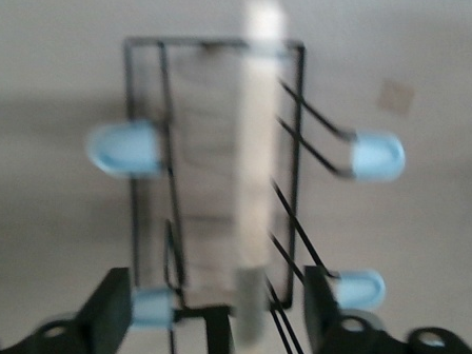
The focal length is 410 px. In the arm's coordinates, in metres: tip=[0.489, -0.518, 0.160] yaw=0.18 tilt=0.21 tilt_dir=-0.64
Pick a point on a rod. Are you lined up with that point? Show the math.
Rod: pixel (259, 144)
Going straight down, the gripper lands at: (200, 157)
Error right in the picture ≈ 0.043 m
Error up in the picture ≈ 0.017 m
Picture right, in the arm's axes = (cos(yaw), sin(yaw)) = (cos(0.18), sin(0.18)) = (0.984, 0.179)
Picture up, in the arm's axes = (-sin(yaw), cos(yaw)) = (-0.179, 0.984)
Move = error right × picture right + error up × picture up = 0.043 × (0.984, 0.179) + 0.017 × (-0.179, 0.984) = (0.039, 0.024) m
Target = tip + move = (0.489, -0.518) + (0.039, 0.024) = (0.528, -0.494) m
Length of the move = √(0.039² + 0.024²) = 0.046 m
Lined up (within 0.02 m)? 0.046 ≥ 0.02, so no
